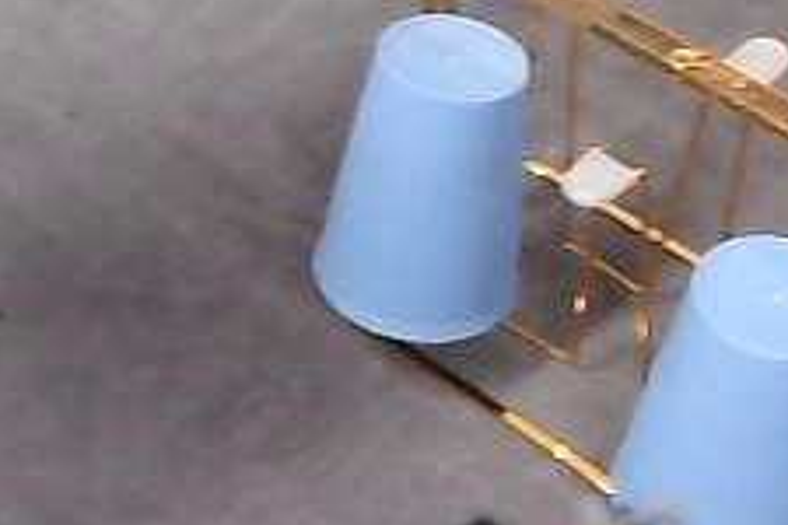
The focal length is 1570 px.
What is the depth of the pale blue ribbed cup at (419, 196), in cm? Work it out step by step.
Physical span ≈ 12.1 cm
Edge pixels: (411, 341), (430, 16)
Span in pixels = sqrt((430 - 411)^2 + (341 - 16)^2) = 326 px
Distance = focal length * physical span / span in pixels = 1570 * 12.1 / 326 = 58.3 cm
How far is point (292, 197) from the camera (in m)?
0.707
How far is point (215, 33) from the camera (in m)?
0.772
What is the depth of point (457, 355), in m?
0.658
